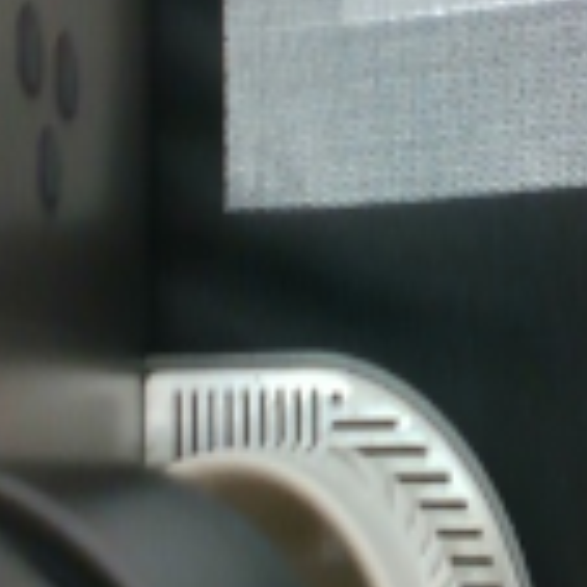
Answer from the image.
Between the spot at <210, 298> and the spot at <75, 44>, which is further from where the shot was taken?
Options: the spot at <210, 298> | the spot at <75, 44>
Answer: the spot at <210, 298>
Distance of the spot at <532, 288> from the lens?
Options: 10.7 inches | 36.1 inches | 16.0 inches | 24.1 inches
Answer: 16.0 inches
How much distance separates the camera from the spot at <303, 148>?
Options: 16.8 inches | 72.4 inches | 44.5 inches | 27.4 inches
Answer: 16.8 inches
